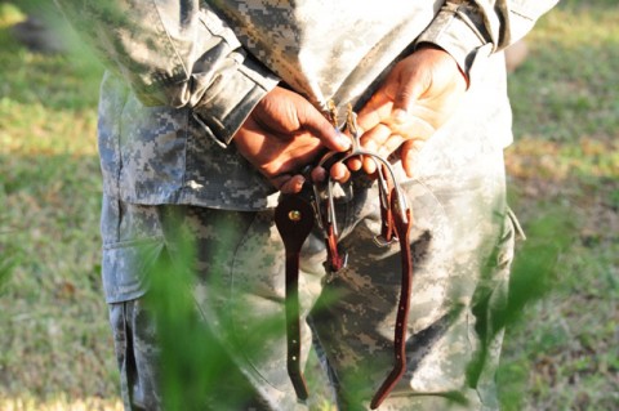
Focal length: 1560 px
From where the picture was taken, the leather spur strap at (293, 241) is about 1.79 metres away.
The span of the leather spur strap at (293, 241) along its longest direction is 0.23 metres.
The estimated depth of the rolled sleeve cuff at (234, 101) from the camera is 1.74 metres.
